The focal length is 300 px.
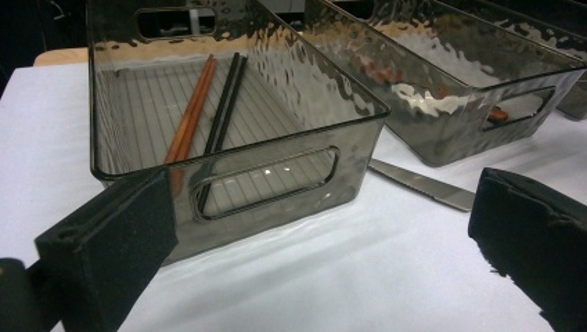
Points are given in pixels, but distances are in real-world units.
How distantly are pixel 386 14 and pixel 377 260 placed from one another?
0.382m

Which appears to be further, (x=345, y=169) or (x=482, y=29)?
(x=482, y=29)

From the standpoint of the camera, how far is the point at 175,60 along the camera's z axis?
354 mm

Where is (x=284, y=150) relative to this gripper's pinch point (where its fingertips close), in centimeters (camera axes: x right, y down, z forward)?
(-1.4, -1.6, 3.8)

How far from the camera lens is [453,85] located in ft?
0.712

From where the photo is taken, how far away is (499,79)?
0.329m

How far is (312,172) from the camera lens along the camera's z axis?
9.44 inches

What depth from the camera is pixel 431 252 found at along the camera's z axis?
0.197 metres

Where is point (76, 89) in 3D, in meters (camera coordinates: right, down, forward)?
(-0.220, -0.079, 0.303)

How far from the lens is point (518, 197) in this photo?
6.7cm

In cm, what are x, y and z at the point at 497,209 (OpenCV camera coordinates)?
(5.0, 1.1, 7.3)

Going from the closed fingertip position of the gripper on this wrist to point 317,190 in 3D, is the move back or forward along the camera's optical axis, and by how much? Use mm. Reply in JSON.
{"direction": "forward", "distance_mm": 78}

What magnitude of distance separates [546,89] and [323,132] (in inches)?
8.75

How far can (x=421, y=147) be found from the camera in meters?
0.262

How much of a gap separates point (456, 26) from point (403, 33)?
8.6cm

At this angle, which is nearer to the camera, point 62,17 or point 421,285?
point 421,285

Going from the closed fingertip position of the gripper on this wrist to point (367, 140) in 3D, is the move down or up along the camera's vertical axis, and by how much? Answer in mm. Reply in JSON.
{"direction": "up", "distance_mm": 23}

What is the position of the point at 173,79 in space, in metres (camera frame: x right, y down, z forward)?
(-0.131, -0.095, 0.326)

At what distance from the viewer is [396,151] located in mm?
271

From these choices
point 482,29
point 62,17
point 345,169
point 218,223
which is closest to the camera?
point 218,223

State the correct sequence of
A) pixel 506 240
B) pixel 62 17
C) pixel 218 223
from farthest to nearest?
pixel 62 17
pixel 218 223
pixel 506 240

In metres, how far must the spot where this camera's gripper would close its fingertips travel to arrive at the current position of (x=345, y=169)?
0.080

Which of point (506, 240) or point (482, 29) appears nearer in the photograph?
point (506, 240)

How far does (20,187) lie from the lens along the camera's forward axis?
0.210 meters

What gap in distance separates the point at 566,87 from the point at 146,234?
350mm

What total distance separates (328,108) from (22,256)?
219 mm

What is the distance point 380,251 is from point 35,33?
56.21 inches
